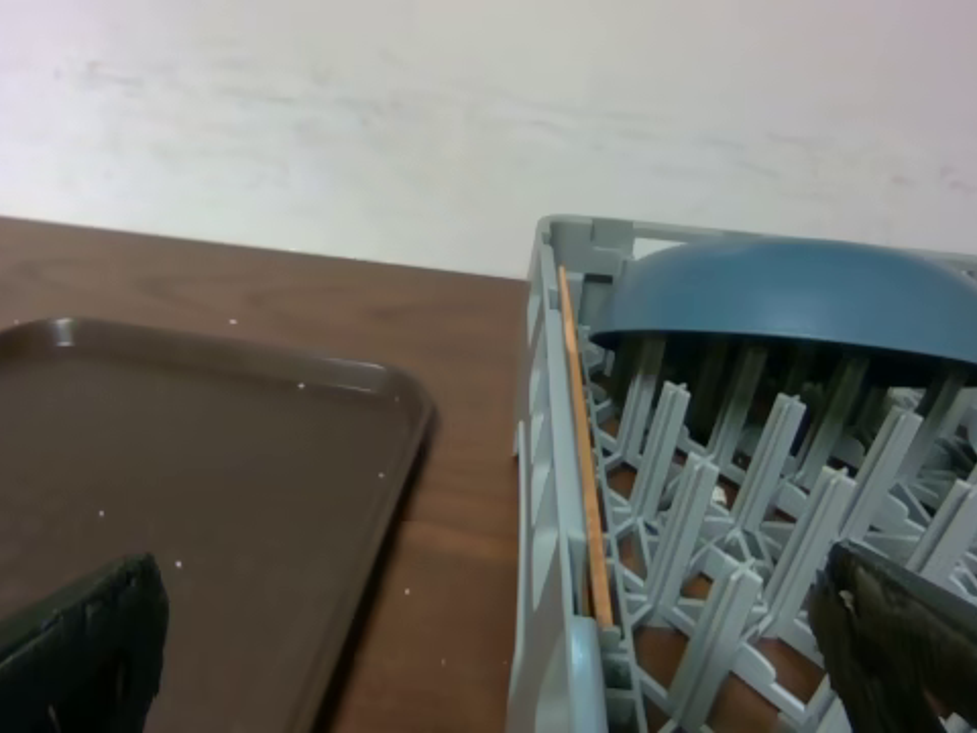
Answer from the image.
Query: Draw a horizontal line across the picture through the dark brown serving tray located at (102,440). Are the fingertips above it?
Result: No.
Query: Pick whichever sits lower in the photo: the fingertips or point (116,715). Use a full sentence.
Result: In the photo, point (116,715) appears lower than the fingertips.
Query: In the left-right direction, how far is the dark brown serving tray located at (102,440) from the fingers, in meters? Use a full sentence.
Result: Relative to the jaws, the side-to-side position of the dark brown serving tray located at (102,440) is 0.214 m left.
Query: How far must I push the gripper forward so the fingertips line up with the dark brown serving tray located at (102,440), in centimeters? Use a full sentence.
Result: Looking down the gripper's axis, the fingertips are behind the dark brown serving tray located at (102,440) by 24.6 cm.
